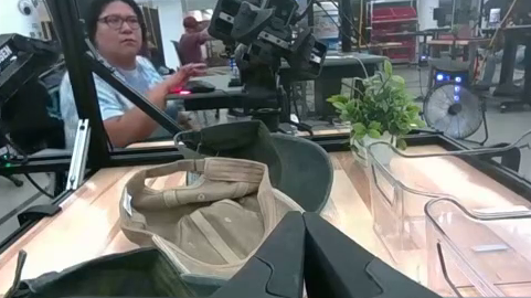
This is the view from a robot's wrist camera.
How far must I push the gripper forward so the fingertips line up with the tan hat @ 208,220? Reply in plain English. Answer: Measured along the approach axis, the fingertips are short of the tan hat @ 208,220 by 31.3 cm.
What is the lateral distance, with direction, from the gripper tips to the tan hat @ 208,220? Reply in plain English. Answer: The lateral move that lines the hand up with the tan hat @ 208,220 is 8.8 cm to the left.
